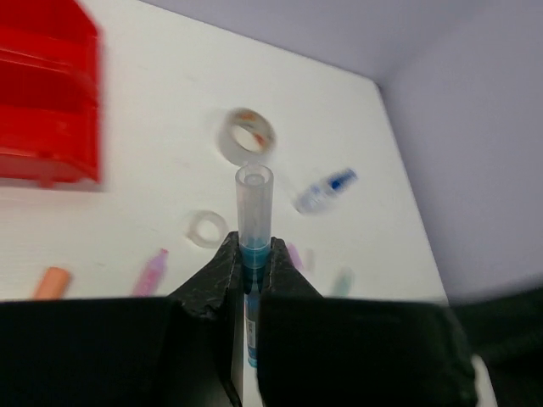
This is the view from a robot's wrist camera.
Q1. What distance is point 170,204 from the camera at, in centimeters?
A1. 46.5 cm.

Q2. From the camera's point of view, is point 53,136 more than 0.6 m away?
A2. No.

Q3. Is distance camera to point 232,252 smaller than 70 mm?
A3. No.

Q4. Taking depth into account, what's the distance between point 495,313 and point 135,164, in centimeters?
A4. 43.5 cm.

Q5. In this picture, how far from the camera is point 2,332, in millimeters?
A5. 32 mm.

